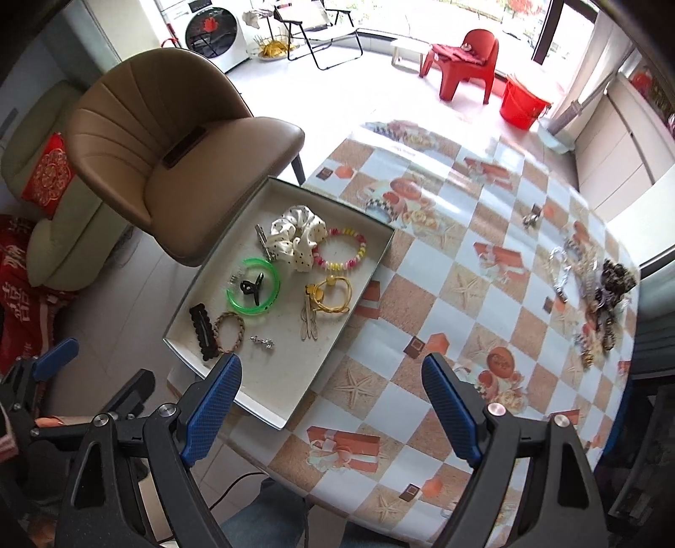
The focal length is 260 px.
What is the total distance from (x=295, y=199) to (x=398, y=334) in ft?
0.804

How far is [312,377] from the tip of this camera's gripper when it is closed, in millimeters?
202

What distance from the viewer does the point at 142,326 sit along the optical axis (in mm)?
957

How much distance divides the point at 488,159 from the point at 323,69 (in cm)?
170.2

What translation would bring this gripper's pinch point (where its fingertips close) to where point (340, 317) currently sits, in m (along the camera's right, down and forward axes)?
(0.011, 0.002, 0.204)

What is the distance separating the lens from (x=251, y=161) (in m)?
0.586

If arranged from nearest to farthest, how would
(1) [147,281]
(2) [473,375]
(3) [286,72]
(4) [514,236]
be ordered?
(2) [473,375], (4) [514,236], (1) [147,281], (3) [286,72]

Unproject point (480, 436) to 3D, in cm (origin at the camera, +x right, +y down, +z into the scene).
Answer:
(4.9, 4.9, 6.5)

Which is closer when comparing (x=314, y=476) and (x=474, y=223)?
(x=314, y=476)

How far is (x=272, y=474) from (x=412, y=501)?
0.196 m

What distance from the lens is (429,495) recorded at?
252 millimetres

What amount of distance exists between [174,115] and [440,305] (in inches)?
36.57

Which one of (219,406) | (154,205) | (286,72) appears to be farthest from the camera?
(286,72)

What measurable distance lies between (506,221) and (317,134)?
3.708 ft

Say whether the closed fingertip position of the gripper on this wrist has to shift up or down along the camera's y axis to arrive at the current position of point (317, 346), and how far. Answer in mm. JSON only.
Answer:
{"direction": "down", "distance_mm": 39}

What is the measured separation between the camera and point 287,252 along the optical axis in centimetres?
31.4

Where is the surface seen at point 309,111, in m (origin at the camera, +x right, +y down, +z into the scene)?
(-0.124, -1.010, 1.239)

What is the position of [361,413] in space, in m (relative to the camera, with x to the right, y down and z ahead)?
(0.039, 0.159, 0.299)

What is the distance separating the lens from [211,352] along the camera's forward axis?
325 millimetres

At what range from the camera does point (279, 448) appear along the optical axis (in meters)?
0.288

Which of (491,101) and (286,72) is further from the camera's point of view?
(286,72)

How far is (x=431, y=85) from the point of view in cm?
126.6

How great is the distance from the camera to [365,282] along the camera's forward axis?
0.343 m

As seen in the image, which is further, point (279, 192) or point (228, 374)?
point (279, 192)

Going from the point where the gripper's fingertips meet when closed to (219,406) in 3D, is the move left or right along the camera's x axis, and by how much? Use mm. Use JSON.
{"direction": "left", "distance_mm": 47}

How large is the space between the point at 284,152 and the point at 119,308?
3.702 ft

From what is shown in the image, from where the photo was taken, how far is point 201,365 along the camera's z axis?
12.53 inches
